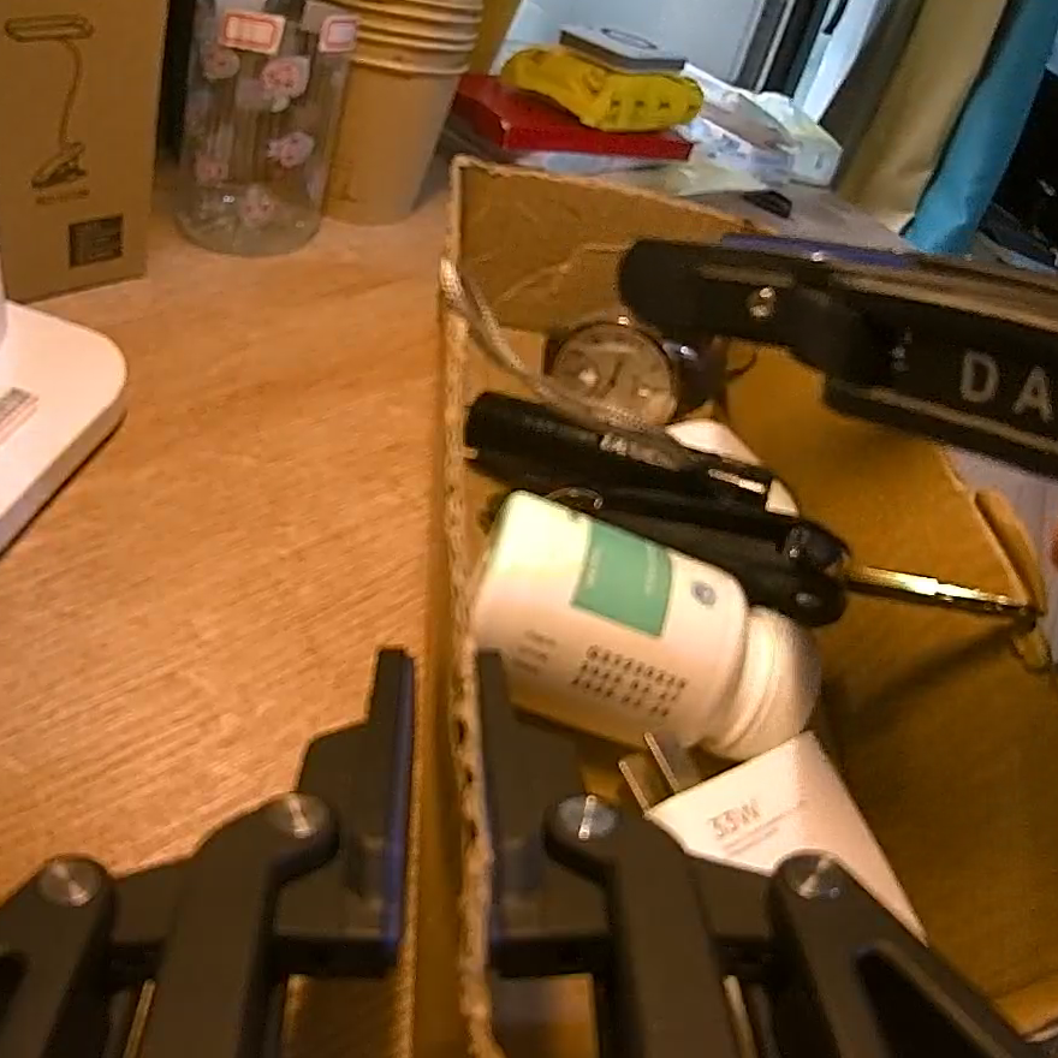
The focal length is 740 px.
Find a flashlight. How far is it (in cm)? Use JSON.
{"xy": [604, 449], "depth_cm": 18.5}
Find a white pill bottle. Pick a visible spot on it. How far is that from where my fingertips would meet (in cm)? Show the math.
Where the fingertips would meet: at (426, 683), depth ≈ 13.1 cm
White pill bottle: at (628, 635), depth ≈ 13.2 cm
Ahead = object depth - fingertip depth = 13.2 - 13.1 = 0.1 cm
Right of the fingertips ≈ 3.8 cm
Down from the fingertips ≈ -0.8 cm
Total distance = sqrt(ahead^2 + right^2 + down^2) = sqrt(0.1^2 + 3.8^2 + (-0.8)^2) = 3.9 cm
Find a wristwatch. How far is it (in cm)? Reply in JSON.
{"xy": [616, 370], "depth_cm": 22.2}
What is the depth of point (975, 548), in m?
0.14
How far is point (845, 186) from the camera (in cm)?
101.9
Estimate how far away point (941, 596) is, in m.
0.13
